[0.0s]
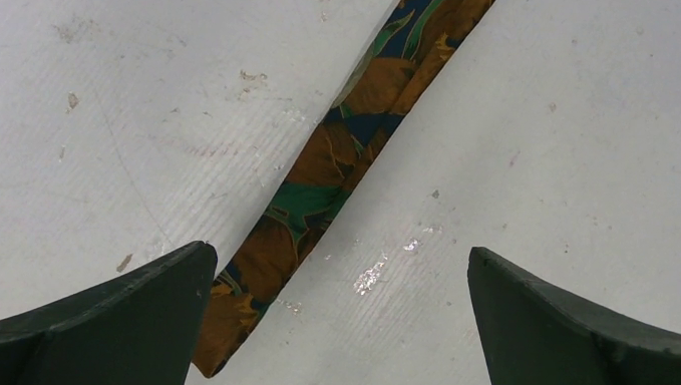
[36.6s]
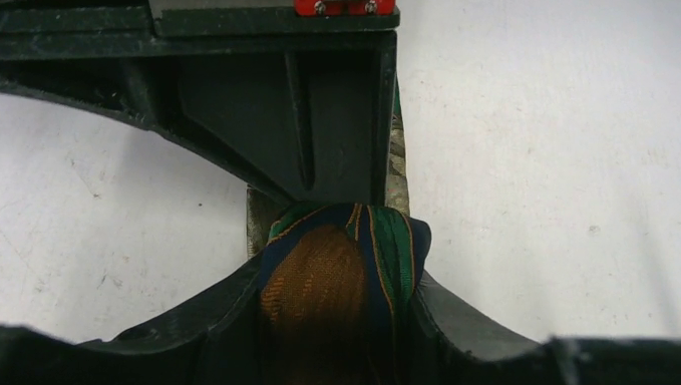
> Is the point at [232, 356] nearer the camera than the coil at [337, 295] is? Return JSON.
{"answer": true}
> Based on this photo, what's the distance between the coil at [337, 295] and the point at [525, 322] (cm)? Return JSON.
{"answer_cm": 8.7}
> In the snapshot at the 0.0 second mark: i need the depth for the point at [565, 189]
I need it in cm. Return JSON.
{"answer_cm": 27.5}
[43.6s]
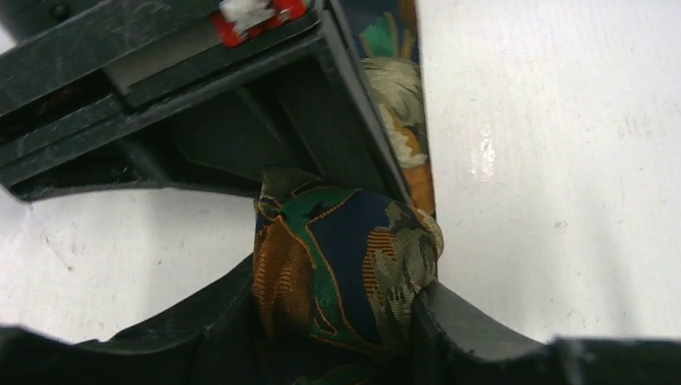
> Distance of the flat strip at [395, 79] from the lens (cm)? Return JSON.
{"answer_cm": 18.4}
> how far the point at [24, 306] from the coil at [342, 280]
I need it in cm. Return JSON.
{"answer_cm": 14.9}
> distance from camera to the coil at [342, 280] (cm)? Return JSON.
{"answer_cm": 10.4}
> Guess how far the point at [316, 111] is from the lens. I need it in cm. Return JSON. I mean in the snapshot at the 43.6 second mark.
{"answer_cm": 11.7}
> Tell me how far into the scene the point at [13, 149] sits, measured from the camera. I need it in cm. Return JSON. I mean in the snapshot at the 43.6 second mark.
{"answer_cm": 10.7}
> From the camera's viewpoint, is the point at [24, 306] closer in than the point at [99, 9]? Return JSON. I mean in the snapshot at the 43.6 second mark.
{"answer": false}
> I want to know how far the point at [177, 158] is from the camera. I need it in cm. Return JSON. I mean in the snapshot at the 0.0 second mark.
{"answer_cm": 24.8}
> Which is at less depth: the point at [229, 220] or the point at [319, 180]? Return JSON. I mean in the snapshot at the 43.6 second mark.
{"answer": "point at [319, 180]"}
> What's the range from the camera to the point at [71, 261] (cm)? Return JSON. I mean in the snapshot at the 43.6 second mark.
{"answer_cm": 18.1}
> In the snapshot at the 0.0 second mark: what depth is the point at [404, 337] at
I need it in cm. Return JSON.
{"answer_cm": 26.7}
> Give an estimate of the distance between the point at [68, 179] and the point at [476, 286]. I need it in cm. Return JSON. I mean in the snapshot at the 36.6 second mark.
{"answer_cm": 15.9}
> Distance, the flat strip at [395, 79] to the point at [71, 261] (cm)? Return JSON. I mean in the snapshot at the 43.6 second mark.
{"answer_cm": 15.5}
